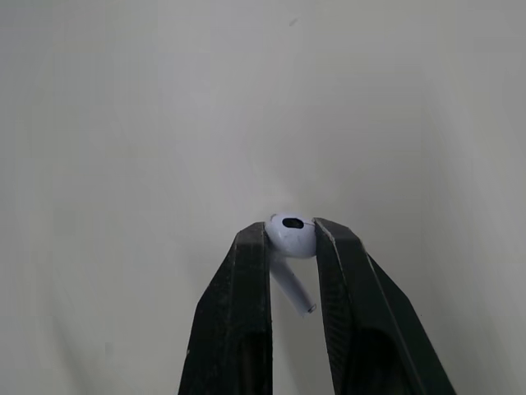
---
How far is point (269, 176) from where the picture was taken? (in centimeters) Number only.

12.3

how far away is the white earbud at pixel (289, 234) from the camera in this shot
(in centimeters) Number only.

9.1

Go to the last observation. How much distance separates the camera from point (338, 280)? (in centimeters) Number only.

6.9

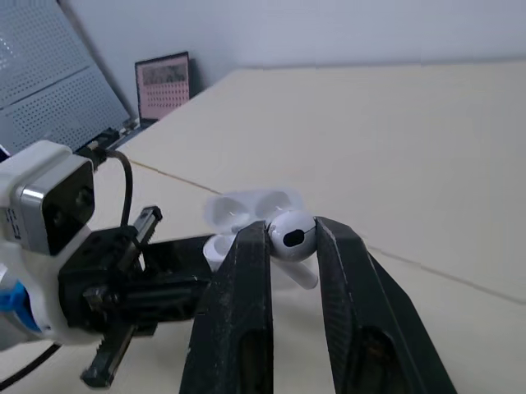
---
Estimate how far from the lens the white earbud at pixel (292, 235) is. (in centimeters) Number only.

9.8

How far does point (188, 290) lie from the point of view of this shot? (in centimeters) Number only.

15.6

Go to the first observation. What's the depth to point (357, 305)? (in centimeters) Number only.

6.1

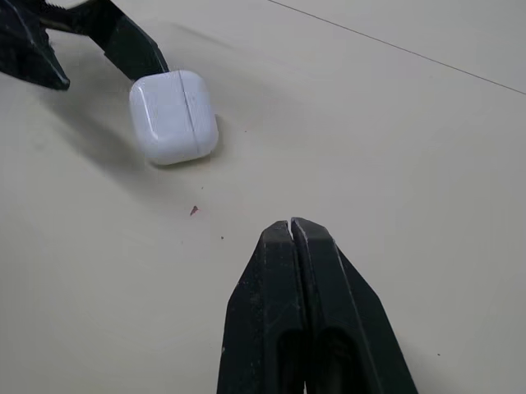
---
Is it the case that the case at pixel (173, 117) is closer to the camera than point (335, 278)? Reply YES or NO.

NO

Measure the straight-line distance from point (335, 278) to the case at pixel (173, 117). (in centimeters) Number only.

14.6

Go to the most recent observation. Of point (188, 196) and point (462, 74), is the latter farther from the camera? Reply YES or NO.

YES

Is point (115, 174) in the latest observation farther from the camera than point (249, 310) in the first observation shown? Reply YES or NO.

YES

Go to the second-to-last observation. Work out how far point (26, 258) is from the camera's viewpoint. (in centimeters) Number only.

14.5

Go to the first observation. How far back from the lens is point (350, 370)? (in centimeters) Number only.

6.5

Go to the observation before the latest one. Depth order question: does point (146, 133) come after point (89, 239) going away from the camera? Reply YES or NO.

YES

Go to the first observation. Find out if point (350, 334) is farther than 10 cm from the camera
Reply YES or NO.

NO

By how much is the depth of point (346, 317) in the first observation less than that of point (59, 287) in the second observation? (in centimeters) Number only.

9.6

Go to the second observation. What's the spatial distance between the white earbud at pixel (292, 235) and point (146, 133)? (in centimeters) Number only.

65.0

